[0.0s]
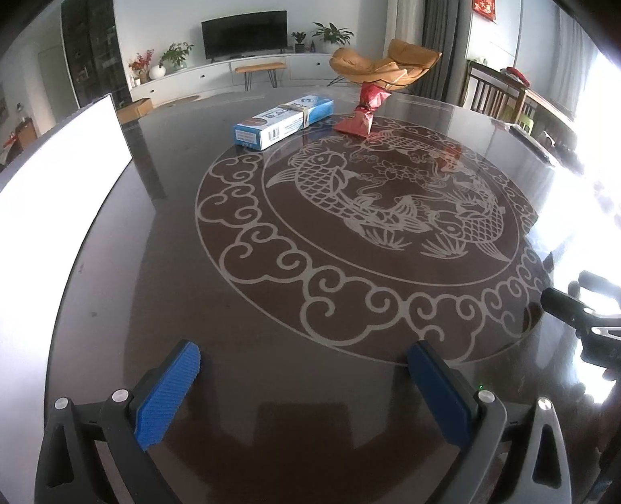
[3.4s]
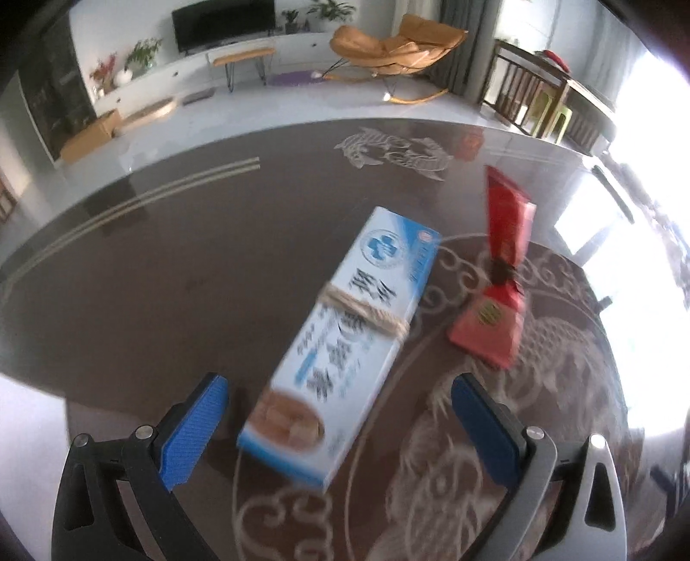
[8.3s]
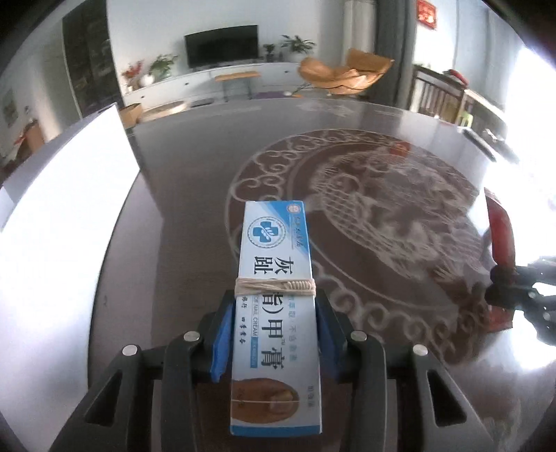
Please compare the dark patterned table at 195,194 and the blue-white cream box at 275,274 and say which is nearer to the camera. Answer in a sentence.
The blue-white cream box is nearer the lens.
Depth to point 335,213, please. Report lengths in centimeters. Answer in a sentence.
It's about 17.4 cm away.
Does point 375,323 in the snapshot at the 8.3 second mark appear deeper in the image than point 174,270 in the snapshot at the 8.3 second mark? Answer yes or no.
No.
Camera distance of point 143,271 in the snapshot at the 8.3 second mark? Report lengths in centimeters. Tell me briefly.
Looks like 14.3 cm.
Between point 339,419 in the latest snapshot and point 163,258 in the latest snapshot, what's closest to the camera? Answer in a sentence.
Point 339,419 in the latest snapshot is the nearer one.
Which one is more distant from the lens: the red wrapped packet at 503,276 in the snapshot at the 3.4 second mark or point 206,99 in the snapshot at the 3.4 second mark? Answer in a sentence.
That would be point 206,99 in the snapshot at the 3.4 second mark.
